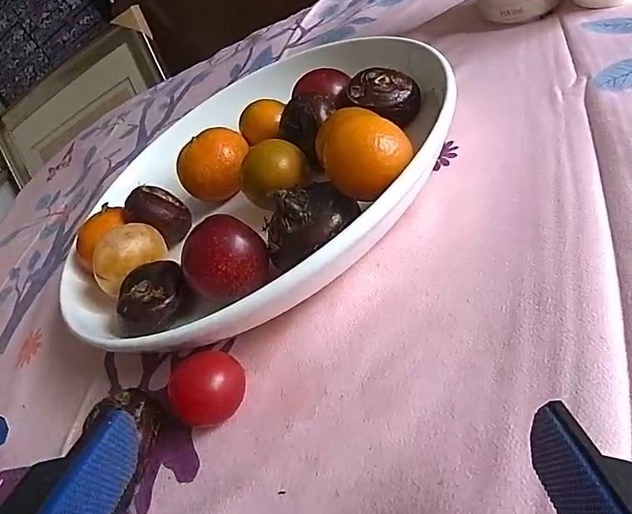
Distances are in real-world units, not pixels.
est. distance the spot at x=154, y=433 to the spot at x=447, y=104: 19.3 cm.
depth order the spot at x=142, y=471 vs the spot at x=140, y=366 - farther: The spot at x=140, y=366.
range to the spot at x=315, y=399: 18.7 cm.
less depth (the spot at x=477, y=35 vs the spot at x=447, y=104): The spot at x=447, y=104.
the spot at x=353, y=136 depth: 20.0 cm.
